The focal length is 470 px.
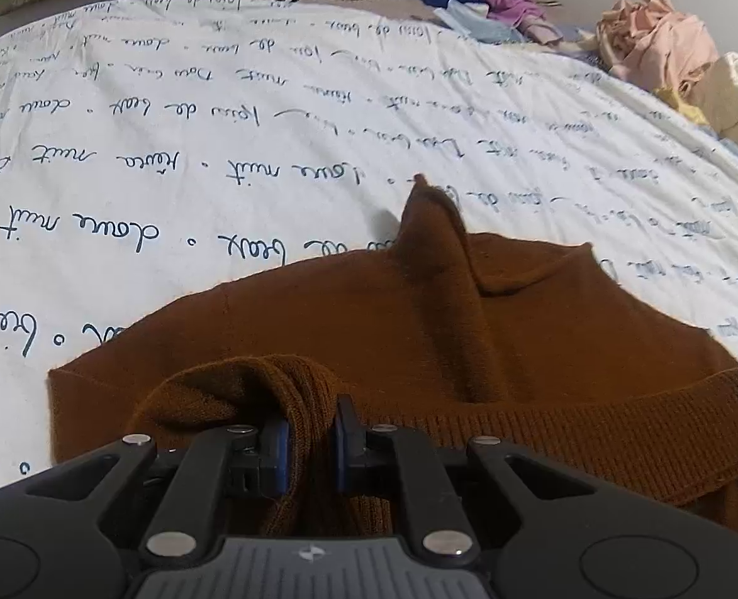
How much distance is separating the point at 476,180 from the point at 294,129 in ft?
0.466

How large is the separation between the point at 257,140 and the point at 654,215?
1.207 feet

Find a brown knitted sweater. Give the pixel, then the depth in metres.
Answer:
[474, 328], 0.225 metres

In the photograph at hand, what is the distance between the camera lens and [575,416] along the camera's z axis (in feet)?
0.541

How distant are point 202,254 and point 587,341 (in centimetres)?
22.3

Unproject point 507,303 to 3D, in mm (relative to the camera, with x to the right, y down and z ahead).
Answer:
(80, 3, 265)

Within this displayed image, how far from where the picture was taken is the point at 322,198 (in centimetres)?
28.5

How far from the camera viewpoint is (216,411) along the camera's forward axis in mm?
134

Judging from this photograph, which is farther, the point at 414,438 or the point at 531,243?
the point at 531,243

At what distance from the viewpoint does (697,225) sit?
396 mm

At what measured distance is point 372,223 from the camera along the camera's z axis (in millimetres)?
280

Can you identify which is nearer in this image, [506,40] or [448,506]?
[448,506]

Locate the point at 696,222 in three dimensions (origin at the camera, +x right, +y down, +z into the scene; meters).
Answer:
(0.343, -0.077, 0.398)

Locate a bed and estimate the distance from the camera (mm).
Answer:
(126, 139), 271 mm

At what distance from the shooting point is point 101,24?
36.8 centimetres

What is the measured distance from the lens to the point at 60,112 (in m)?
0.271

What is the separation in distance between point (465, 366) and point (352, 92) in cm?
28.6

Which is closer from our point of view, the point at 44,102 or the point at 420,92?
the point at 44,102

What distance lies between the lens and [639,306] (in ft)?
0.953
